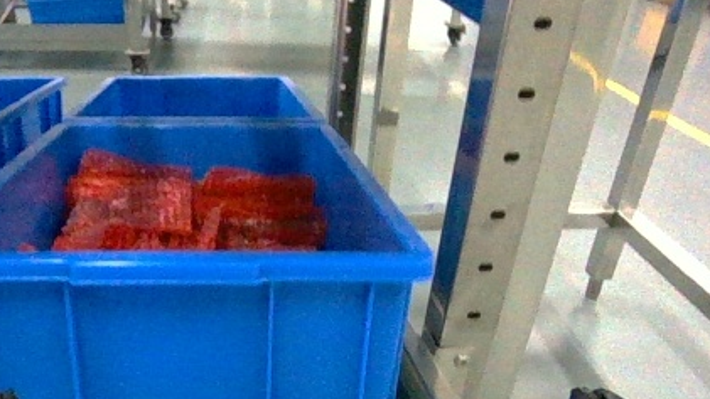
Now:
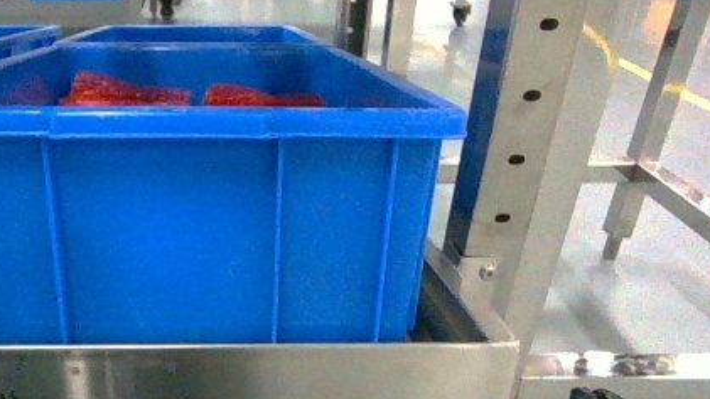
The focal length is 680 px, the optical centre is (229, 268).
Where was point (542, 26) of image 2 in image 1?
[505, 156]
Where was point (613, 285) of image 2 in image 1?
[594, 327]
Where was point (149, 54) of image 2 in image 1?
[152, 131]
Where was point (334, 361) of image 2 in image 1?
out of view
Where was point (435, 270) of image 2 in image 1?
[414, 358]
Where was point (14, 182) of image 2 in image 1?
[39, 315]
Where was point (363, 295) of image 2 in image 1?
out of view
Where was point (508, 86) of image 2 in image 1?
[476, 207]
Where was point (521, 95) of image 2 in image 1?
[488, 214]
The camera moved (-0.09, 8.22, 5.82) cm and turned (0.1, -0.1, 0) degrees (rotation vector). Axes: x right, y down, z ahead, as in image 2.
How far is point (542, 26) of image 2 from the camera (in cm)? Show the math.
In image 1: (505, 156)
Lens distortion: small
Corrected for the turn = (505, 156) rotated by (-0.1, 0.1, 0) degrees = (506, 157)
Parallax in y = 157 − 26 = 131 px
Pixels from centre = 157 − 268 = -111 px
Depth = (focal length × move down − pixels from centre × move ahead) ÷ parallax = (680 × 8.22 − (-111) × 5.82) ÷ 131 = (5589.6 − (-646.02)) ÷ 131 = 6235.62 ÷ 131 = 47.6 cm
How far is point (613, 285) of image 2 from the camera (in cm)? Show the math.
In image 1: (594, 327)
Lens distortion: small
Corrected for the turn = (594, 327) rotated by (-0.1, 0.1, 0) degrees = (596, 328)
Parallax in y = 328 − 285 = 43 px
Pixels from centre = 328 − 268 = 60 px
Depth = (focal length × move down − pixels from centre × move ahead) ÷ parallax = (680 × 8.22 − 60 × 5.82) ÷ 43 = (5589.6 − 349.2) ÷ 43 = 5240.4 ÷ 43 = 121.9 cm
